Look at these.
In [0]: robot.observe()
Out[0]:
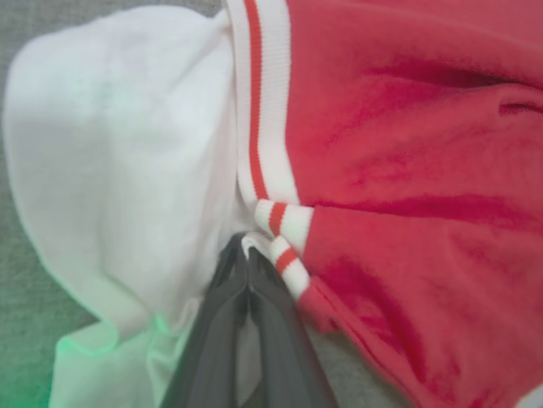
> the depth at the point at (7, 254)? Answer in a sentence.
Relative to the camera, the point at (7, 254) sits at a depth of 68 mm.
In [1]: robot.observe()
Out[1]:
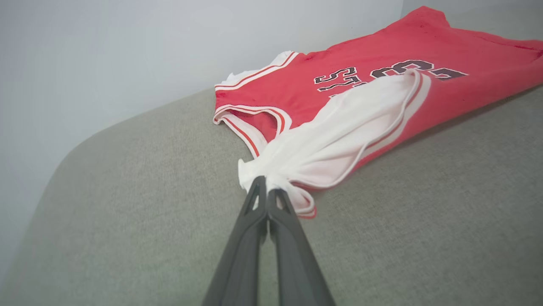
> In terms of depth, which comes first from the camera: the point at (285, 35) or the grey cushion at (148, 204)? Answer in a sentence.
In the comparison between the point at (285, 35) and the grey cushion at (148, 204), the closer to the camera is the grey cushion at (148, 204).
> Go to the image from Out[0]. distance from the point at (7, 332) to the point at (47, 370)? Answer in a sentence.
Measured point to point, the point at (7, 332) and the point at (47, 370) are 14 mm apart.
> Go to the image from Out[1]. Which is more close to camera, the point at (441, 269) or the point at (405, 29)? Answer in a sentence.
Looking at the point at (441, 269) and the point at (405, 29), the camera sits closer to the point at (441, 269).
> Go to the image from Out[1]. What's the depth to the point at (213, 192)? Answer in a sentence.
Judging by eye, the point at (213, 192) is 223 mm from the camera.
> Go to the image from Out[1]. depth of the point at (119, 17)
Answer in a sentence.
The camera is separated from the point at (119, 17) by 400 mm.
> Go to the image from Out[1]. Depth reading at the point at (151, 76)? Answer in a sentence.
The depth of the point at (151, 76) is 495 mm.
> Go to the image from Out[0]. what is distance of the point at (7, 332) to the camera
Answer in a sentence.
In camera coordinates, the point at (7, 332) has a depth of 65 mm.
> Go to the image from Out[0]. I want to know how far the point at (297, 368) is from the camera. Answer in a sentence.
Seen from the camera, the point at (297, 368) lies at a depth of 57 mm.
